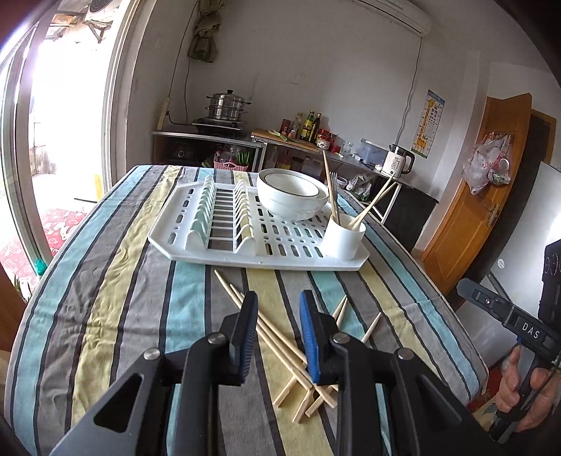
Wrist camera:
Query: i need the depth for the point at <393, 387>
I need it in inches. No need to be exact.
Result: 2 in
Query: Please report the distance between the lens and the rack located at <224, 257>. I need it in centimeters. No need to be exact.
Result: 30 cm
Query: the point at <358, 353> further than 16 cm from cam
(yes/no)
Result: no
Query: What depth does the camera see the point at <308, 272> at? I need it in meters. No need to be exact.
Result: 0.34 m
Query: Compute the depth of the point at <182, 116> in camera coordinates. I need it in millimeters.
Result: 1404 mm
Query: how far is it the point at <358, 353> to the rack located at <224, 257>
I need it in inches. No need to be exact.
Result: 10 in
